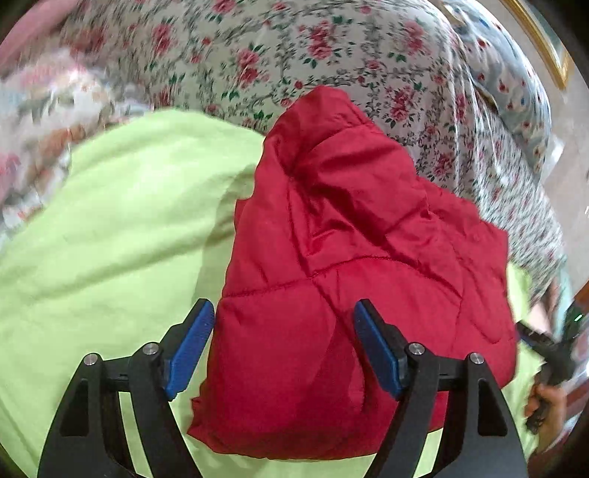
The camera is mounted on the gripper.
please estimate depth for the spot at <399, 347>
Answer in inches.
approximately 2.9 inches
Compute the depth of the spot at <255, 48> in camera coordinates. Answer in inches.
approximately 8.6 inches
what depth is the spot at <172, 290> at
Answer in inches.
approximately 6.6 inches
